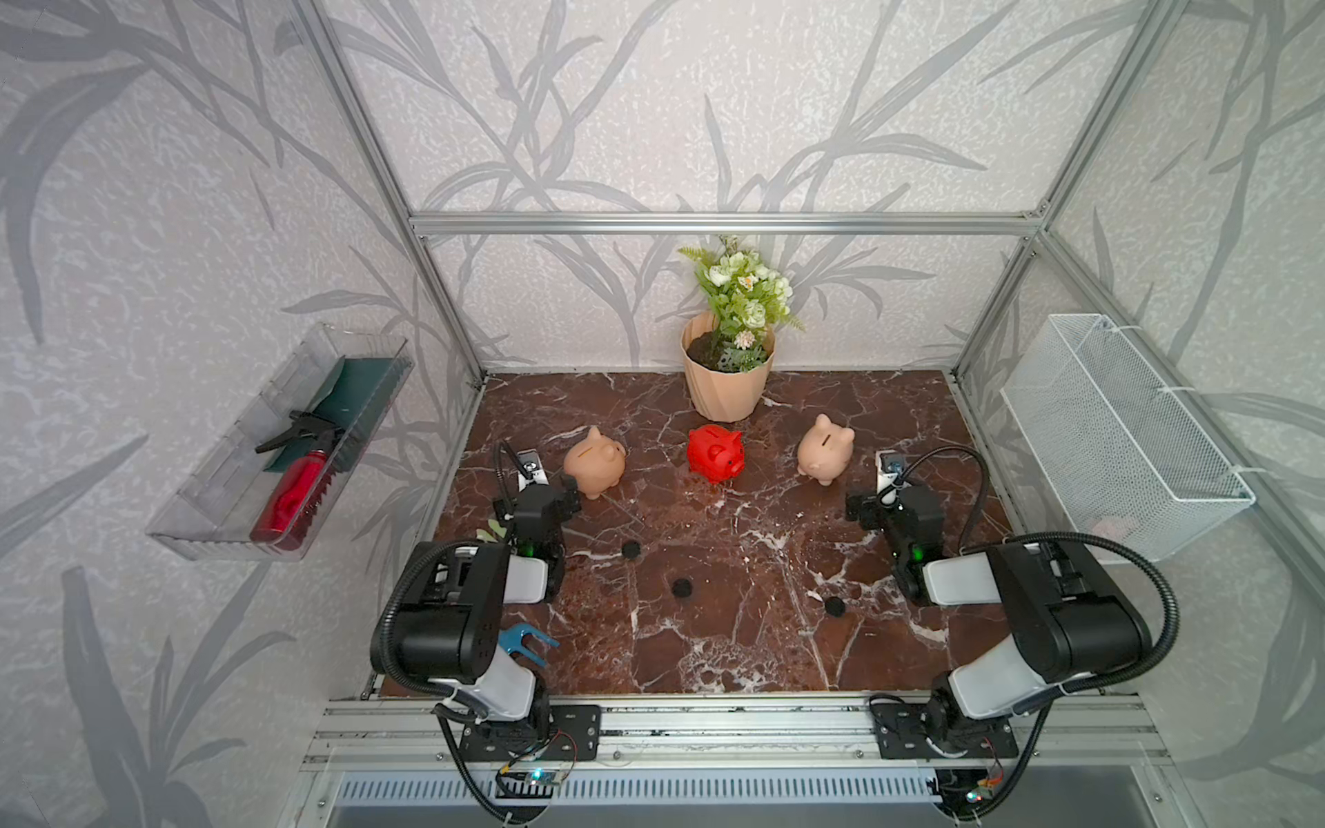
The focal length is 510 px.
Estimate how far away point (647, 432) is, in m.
1.117
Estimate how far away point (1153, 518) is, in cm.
62.1
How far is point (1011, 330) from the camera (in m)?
1.096
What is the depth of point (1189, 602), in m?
0.703
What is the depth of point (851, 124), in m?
0.852
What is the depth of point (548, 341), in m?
1.206
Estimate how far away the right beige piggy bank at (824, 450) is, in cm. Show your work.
Edges: (809, 475), (838, 425)
Physical span ≈ 11.4 cm
Span in the image = √((838 - 809)² + (475 - 425)²) = 58 px
Depth = focal length × physical span / span in the image = 510 × 11.4 / 58 = 100.2 cm
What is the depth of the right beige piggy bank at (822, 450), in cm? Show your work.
Edges: (800, 436), (845, 463)
Physical span ≈ 10.1 cm
Span in the image = √((845 - 800)² + (463 - 436)²) = 52 px
Depth = focal length × physical span / span in the image = 510 × 10.1 / 52 = 99.1 cm
